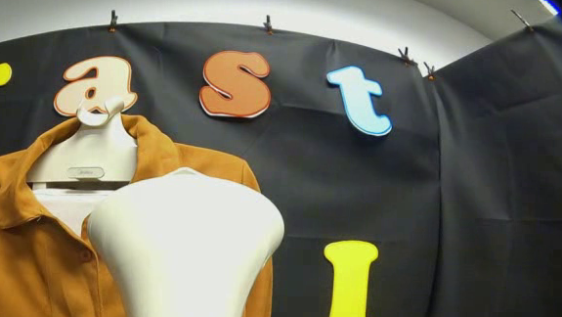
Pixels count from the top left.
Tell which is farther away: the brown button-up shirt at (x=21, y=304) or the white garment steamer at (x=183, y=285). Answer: The brown button-up shirt
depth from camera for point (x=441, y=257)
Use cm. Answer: 96.1cm
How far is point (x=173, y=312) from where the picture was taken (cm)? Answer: 9.5cm
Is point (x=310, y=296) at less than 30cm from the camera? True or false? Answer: False
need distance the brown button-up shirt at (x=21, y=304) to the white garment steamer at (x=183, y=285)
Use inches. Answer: 10.8in
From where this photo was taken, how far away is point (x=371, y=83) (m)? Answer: 1.097m
